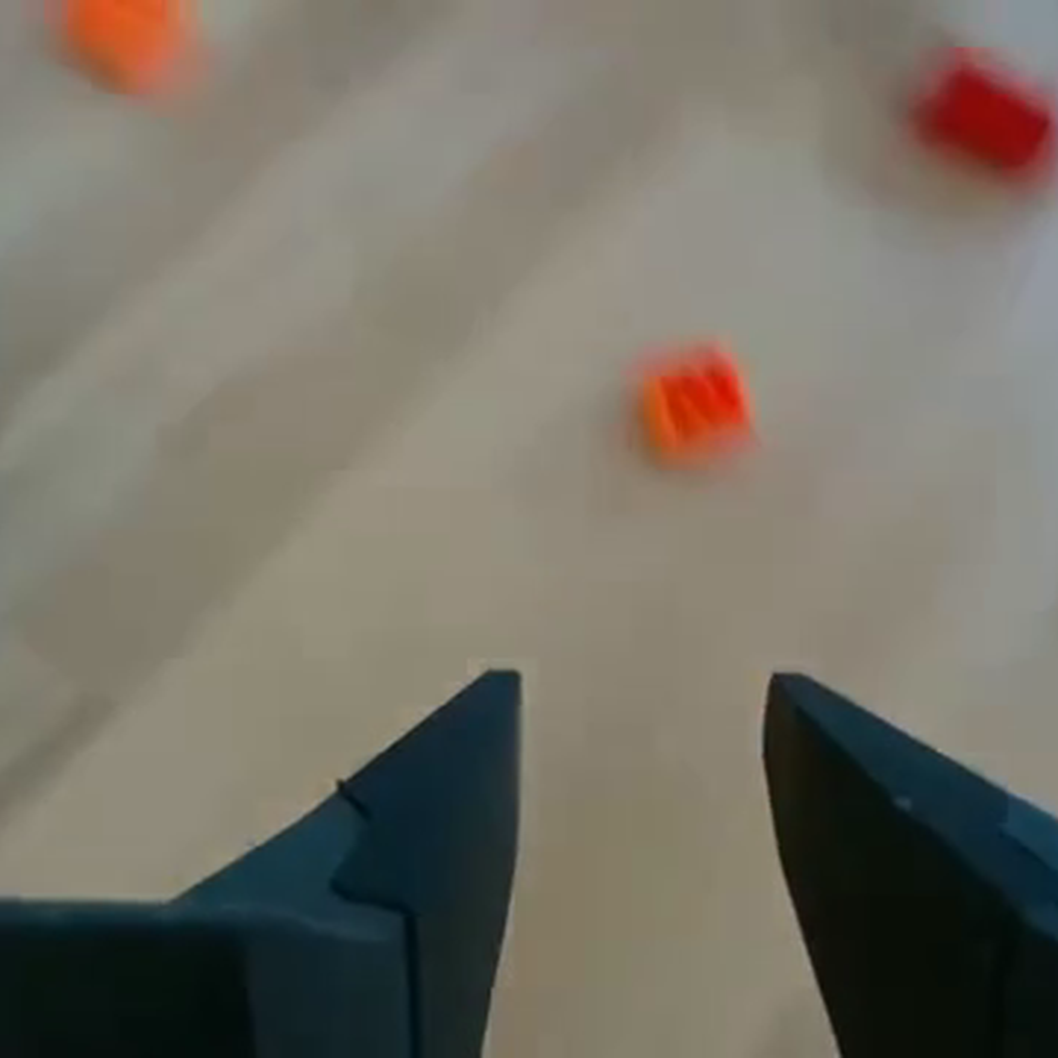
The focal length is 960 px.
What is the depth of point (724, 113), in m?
0.388
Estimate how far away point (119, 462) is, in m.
0.319
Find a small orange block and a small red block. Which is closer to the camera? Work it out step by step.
Small orange block: at (697, 412), depth ≈ 35.1 cm
Small red block: at (985, 116), depth ≈ 39.7 cm
Depths: 35.1 < 39.7
Closer: small orange block
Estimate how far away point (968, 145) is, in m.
0.408
